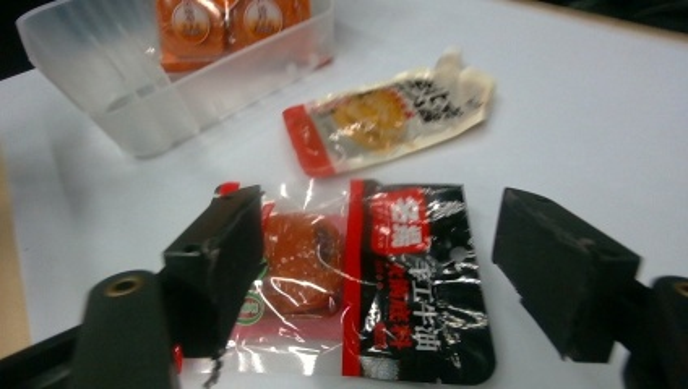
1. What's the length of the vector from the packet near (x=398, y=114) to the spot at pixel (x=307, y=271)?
Approx. 13.9 cm.
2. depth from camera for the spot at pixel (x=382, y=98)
Approx. 27.1 cm.
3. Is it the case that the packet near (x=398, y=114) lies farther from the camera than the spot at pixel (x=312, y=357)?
Yep.
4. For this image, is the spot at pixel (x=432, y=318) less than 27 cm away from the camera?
Yep.
